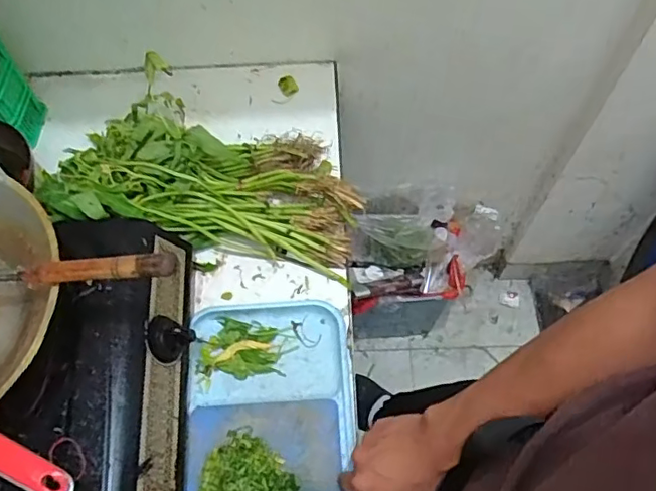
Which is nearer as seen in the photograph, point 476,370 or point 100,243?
point 100,243

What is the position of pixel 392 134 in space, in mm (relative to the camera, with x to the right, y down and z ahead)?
(129, -220, 1146)

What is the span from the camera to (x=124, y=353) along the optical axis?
61.3 centimetres

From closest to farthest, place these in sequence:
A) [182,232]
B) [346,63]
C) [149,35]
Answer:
[182,232] → [149,35] → [346,63]

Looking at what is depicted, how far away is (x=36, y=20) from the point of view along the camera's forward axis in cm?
87.4

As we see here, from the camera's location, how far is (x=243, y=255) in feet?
2.58

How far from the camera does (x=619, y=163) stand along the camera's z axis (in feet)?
3.83

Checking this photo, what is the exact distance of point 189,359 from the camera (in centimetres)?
70.9

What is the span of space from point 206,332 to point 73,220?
207mm

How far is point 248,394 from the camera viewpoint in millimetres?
699

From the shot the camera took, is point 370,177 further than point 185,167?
Yes

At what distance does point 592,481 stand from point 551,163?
1036mm

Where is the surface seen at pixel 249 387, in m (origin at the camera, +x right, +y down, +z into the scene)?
(-0.096, 0.173, 0.702)

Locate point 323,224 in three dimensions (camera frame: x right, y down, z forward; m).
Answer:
(-0.006, -0.028, 0.785)

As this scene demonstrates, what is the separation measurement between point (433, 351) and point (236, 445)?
3.300 feet

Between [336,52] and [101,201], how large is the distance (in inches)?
19.04

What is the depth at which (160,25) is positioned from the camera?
89.8 cm

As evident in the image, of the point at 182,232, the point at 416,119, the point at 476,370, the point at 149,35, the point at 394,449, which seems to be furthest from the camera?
the point at 476,370

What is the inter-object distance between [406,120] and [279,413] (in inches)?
26.08

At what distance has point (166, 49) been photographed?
3.054 feet

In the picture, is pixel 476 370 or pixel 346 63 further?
pixel 476 370

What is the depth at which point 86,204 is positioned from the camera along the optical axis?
0.68m

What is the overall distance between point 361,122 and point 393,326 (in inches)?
26.72
